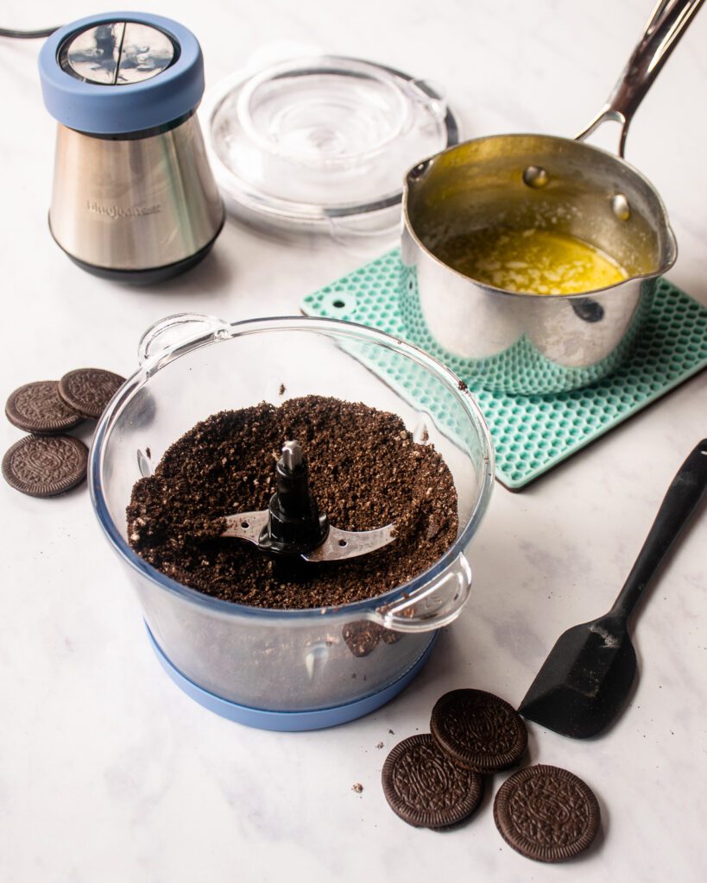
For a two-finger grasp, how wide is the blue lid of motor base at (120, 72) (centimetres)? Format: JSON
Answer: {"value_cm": 8.3}
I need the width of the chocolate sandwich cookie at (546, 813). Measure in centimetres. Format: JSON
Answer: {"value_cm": 4.7}
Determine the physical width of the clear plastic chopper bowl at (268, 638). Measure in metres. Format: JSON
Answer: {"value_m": 0.177}
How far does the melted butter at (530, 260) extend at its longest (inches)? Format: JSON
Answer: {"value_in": 4.4}
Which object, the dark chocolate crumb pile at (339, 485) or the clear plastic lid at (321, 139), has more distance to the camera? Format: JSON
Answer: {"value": "clear plastic lid"}
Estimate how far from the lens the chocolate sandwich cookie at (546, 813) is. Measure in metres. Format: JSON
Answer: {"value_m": 0.668}
